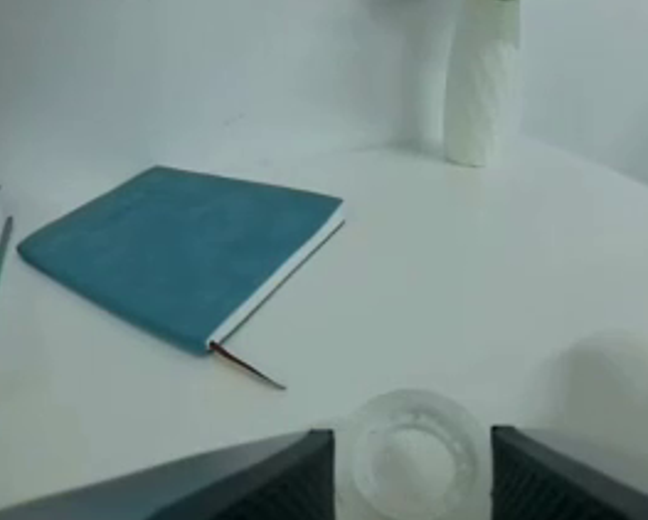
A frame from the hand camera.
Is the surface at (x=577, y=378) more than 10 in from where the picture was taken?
no

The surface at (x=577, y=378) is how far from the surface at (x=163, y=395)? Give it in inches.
Approximately 7.4 in.

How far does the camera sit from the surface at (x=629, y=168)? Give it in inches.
It's roughly 26.5 in from the lens.

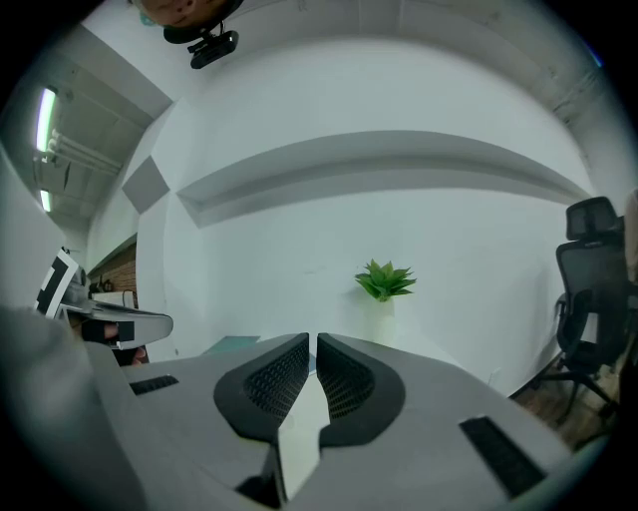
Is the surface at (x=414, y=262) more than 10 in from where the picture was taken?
yes

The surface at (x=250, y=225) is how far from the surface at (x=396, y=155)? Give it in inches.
Approximately 26.7 in.

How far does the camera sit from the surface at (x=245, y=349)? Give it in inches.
It's roughly 2.9 in from the lens.

